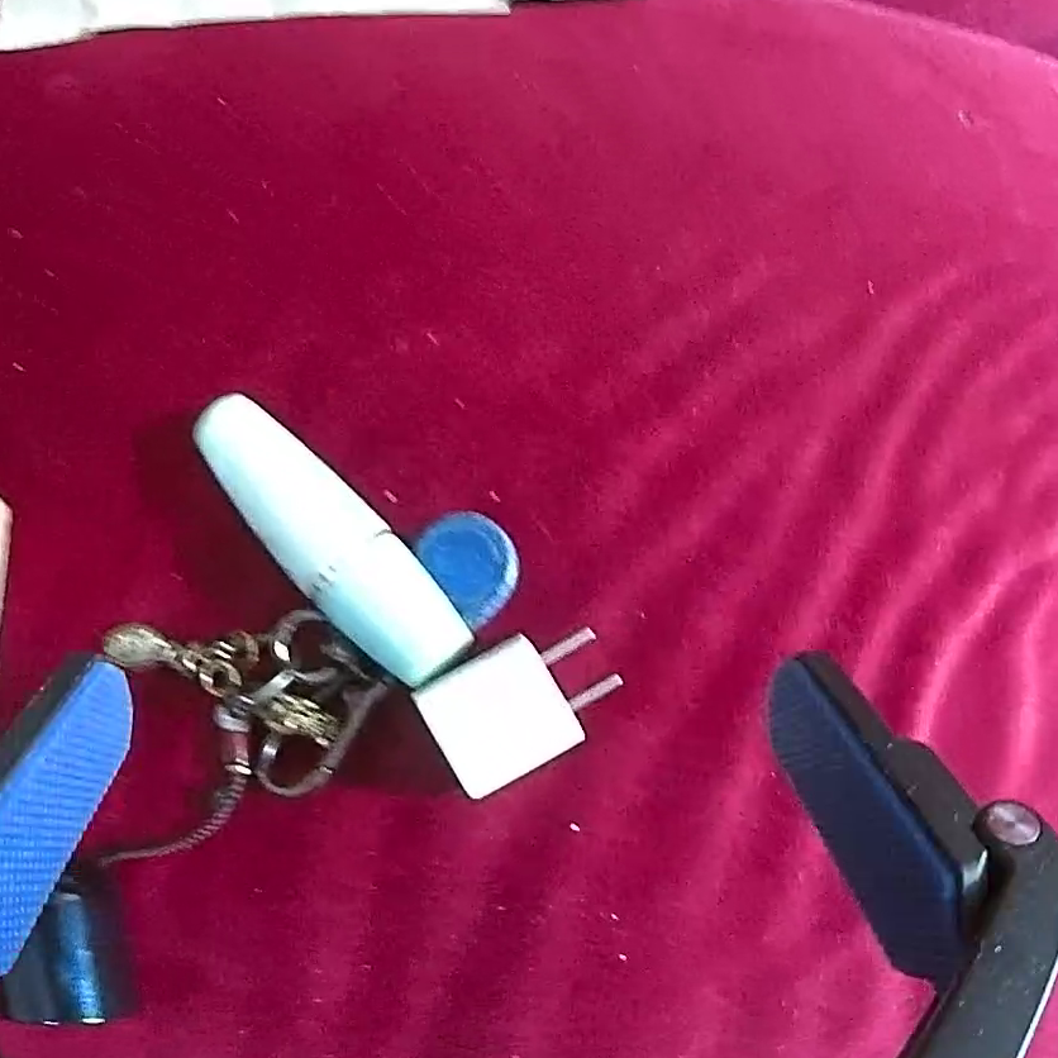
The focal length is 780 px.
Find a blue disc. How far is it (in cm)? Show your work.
Pixel: (470, 575)
Edges: (440, 519), (505, 603)
Size in the image = sqrt((505 - 440)**2 + (603 - 519)**2) = 106 px
Real size ~ 2.7 cm
Depth = focal length * real size / size in the image = 780 * 2.7 / 106 = 19.9 cm
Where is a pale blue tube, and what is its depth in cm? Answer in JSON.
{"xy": [329, 556], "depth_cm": 17.6}
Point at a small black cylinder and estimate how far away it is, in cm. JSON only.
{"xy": [75, 954], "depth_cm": 12.9}
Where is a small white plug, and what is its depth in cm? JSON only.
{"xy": [501, 715], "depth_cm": 16.1}
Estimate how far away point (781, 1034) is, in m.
0.145
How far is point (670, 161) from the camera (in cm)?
25.7
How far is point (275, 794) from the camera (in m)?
0.173
